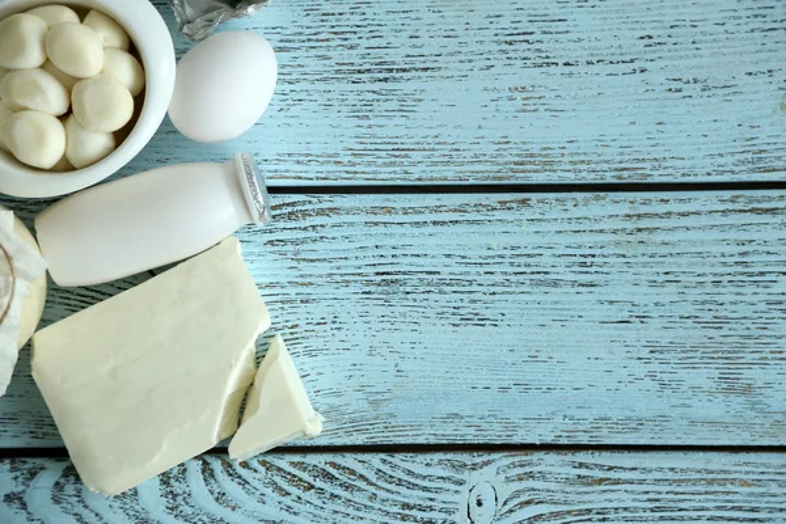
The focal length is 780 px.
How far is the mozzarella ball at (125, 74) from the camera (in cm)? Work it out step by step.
Endpoints: (104, 53), (144, 85)
True size: about 2.5 cm
Size in pixels = sqrt((144 - 104)^2 + (85 - 53)^2) = 51 px
Depth = focal length * true size / size in pixels = 780 * 2.5 / 51 = 38.2 cm
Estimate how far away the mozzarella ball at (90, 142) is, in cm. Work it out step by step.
Endpoints: (72, 114), (72, 166)
True size: about 2.5 cm
Size in pixels = 166 - 114 = 52 px
Depth = focal length * true size / size in pixels = 780 * 2.5 / 52 = 37.5 cm
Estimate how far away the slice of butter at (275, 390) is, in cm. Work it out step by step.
Endpoints: (276, 335), (276, 447)
True size: about 6.2 cm
Size in pixels = 447 - 335 = 112 px
Depth = focal length * true size / size in pixels = 780 * 6.2 / 112 = 43.2 cm
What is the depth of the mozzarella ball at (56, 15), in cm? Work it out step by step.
Endpoints: (26, 11), (79, 21)
True size: about 2.6 cm
Size in pixels = sqrt((79 - 26)^2 + (21 - 11)^2) = 54 px
Depth = focal length * true size / size in pixels = 780 * 2.6 / 54 = 37.6 cm
